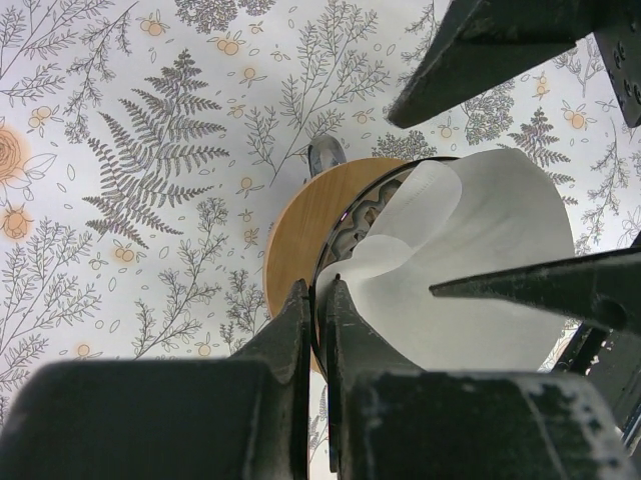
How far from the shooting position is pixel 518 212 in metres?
0.147

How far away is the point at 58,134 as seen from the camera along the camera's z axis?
29.5 centimetres

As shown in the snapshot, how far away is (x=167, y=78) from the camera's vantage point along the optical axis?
305 millimetres

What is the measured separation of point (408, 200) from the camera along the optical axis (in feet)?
0.455

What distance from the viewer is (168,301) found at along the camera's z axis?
0.302 m

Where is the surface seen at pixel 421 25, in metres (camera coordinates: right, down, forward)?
(0.080, -0.182, 0.329)

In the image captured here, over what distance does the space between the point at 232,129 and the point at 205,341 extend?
16.8 centimetres

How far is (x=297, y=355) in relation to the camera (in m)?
0.081

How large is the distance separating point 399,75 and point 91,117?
24.6cm

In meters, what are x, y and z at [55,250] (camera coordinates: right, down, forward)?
(-0.205, 0.007, 0.294)

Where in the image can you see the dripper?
(353, 232)

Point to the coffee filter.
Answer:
[481, 270]

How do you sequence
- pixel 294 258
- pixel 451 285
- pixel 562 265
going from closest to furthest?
pixel 562 265, pixel 451 285, pixel 294 258

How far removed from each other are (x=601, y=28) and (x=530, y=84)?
0.738ft

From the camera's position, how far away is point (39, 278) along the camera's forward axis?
292 millimetres

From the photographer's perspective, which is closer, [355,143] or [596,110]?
[355,143]

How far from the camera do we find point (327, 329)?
100mm

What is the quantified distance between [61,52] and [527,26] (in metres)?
0.326

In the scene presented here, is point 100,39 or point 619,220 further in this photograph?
point 619,220
